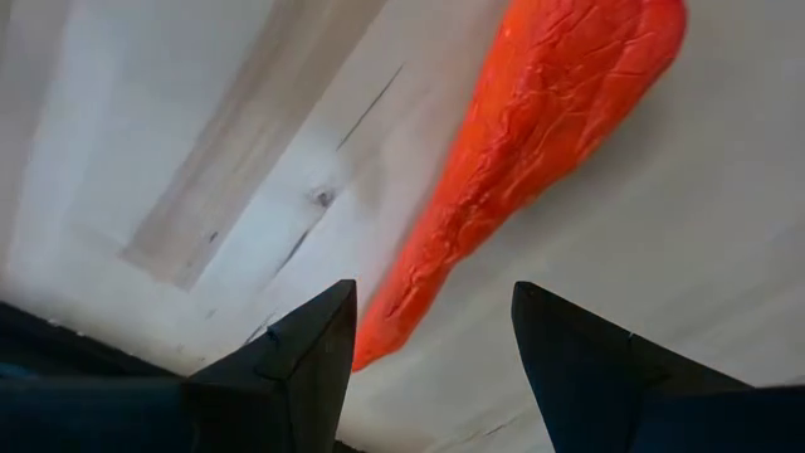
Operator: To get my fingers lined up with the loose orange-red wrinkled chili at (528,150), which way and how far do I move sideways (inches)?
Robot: 0.6 to the right
